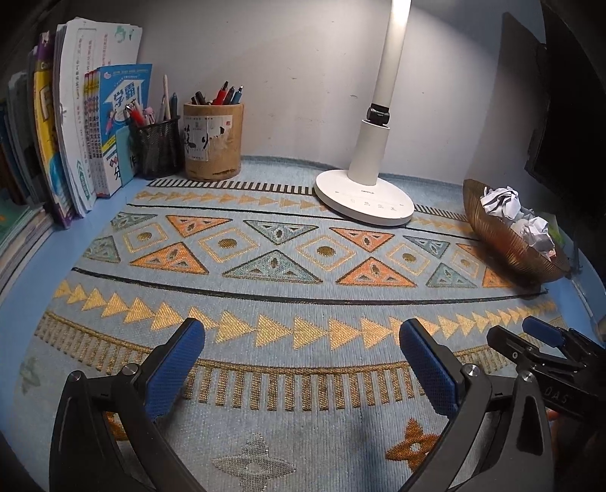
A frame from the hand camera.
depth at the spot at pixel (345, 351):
15.6 centimeters
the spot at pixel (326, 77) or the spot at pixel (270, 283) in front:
the spot at pixel (270, 283)
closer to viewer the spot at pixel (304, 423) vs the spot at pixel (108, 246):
the spot at pixel (304, 423)
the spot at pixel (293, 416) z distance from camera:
11.6 centimeters
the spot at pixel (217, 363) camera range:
13.5 centimeters
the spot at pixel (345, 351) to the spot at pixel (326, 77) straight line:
40.0 centimeters
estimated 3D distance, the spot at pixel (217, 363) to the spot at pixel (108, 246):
18.9 centimeters
